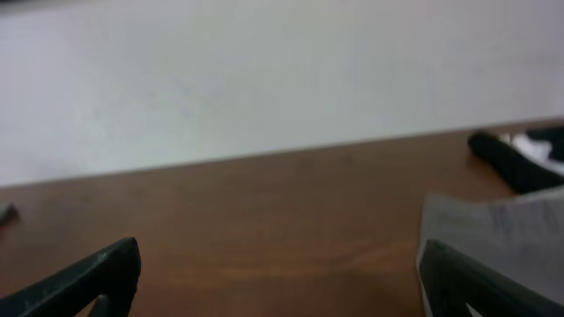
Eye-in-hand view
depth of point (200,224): 17.4 in.
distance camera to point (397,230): 14.5 in.
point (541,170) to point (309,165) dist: 13.8 in.
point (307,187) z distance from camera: 19.5 in.
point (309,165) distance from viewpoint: 22.3 in.
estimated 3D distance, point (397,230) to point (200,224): 11.2 in.
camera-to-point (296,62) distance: 22.2 in.
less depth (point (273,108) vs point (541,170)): Point (541,170).
